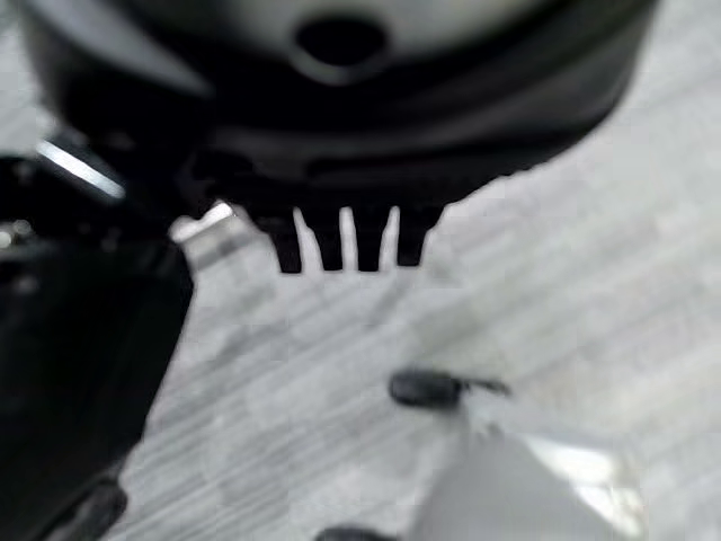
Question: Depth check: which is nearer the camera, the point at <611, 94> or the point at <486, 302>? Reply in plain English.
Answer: It's the point at <611, 94>.

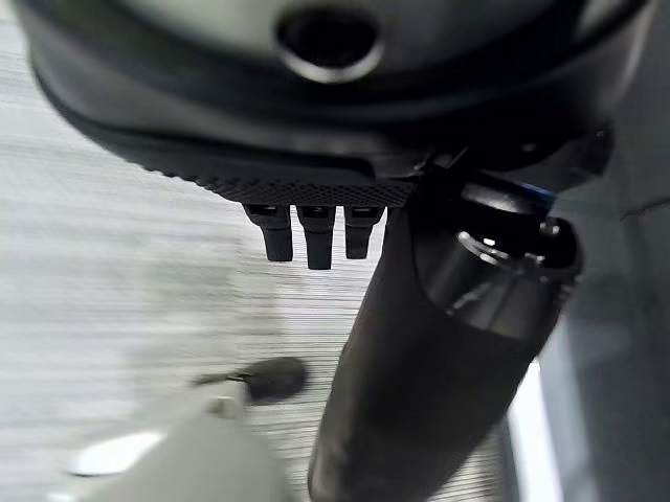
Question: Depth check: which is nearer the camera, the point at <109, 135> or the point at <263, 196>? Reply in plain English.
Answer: It's the point at <109, 135>.

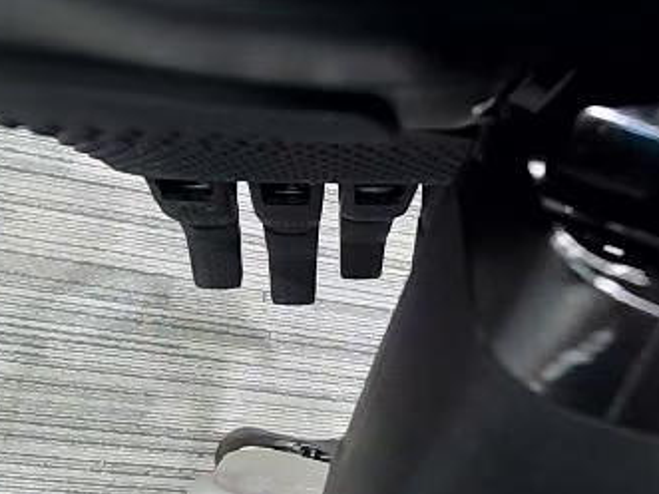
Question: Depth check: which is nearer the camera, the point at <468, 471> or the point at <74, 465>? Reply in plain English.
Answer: It's the point at <468, 471>.

